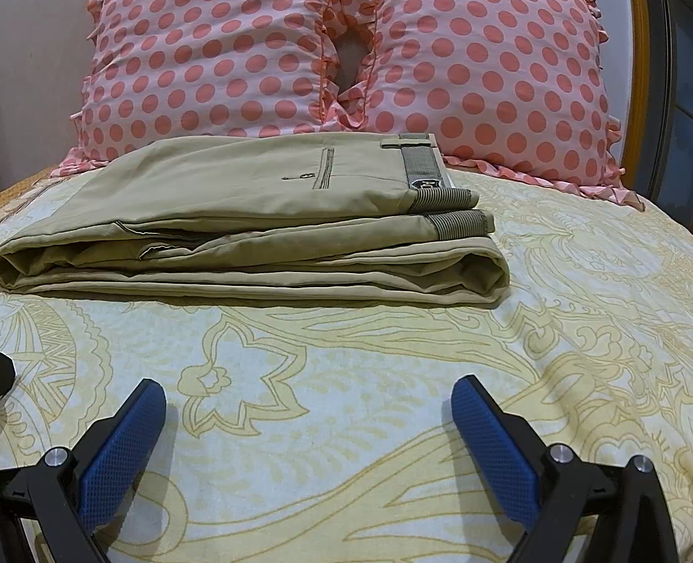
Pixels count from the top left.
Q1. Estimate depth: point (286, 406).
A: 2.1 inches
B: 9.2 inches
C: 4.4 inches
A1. C: 4.4 inches

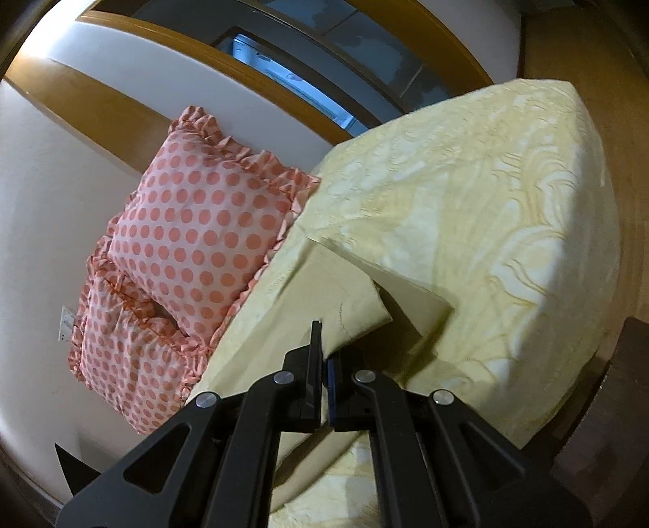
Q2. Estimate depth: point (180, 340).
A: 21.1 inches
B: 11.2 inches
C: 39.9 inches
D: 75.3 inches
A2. A: 21.1 inches

